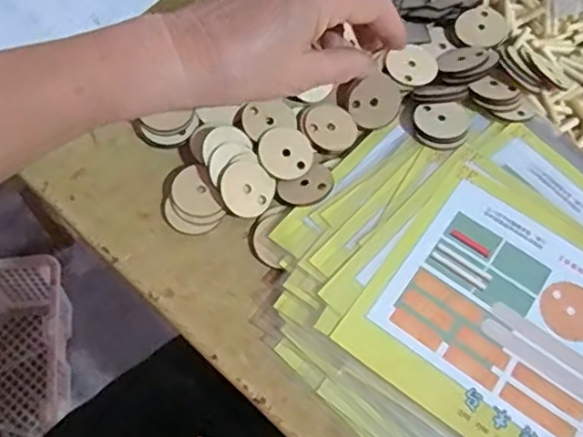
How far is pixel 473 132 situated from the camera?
38.5cm

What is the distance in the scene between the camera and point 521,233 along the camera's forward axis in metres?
0.355

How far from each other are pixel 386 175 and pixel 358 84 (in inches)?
2.66

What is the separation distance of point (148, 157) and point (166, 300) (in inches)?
3.77

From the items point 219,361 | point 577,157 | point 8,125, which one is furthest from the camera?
point 577,157

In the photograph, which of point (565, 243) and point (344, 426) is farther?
point (565, 243)

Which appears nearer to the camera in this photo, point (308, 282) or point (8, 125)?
point (8, 125)

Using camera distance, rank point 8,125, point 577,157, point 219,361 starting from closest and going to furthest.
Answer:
point 8,125 < point 219,361 < point 577,157

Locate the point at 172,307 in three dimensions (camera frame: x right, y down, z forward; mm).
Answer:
(-67, 50, 339)

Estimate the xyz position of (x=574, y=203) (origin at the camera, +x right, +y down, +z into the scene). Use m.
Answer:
(0.174, -0.009, 0.367)

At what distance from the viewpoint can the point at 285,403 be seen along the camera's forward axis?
0.322 meters

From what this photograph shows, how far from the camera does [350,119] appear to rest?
0.391 meters

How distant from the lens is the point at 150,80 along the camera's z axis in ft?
0.973

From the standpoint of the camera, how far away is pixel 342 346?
321mm

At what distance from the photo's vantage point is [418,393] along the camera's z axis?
1.022 ft

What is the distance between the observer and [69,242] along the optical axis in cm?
115.0

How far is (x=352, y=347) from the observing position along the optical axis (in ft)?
1.051

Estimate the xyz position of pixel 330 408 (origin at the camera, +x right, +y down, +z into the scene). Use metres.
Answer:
(0.021, 0.102, 0.323)

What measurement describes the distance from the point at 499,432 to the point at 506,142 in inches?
7.06

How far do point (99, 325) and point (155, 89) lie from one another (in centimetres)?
83.9

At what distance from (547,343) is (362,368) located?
102 mm

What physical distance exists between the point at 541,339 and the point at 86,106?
10.62 inches

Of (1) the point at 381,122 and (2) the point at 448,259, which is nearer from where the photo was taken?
(2) the point at 448,259
